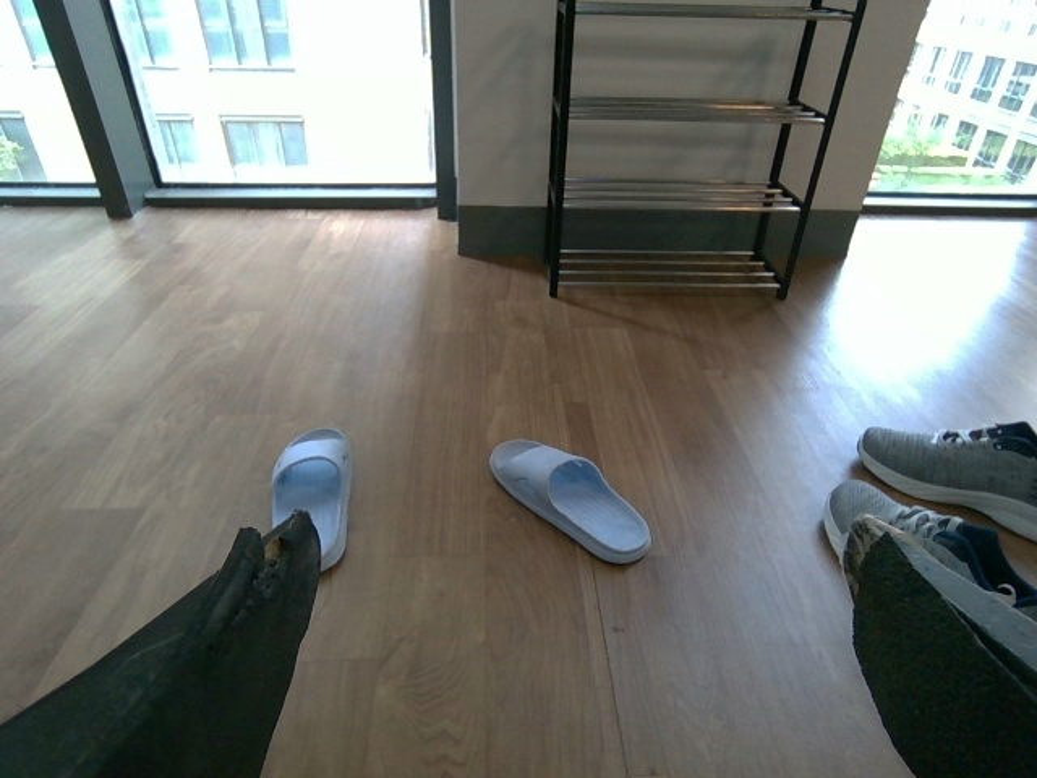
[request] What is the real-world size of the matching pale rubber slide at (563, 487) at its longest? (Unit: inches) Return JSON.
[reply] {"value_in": 9.2}
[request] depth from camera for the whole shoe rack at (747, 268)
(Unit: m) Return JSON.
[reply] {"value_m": 1.477}
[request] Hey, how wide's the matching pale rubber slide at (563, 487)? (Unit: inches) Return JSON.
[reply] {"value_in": 3.5}
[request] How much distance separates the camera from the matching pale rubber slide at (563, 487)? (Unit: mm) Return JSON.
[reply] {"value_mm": 790}
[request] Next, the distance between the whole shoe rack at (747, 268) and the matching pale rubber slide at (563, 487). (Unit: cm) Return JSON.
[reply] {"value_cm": 92.7}
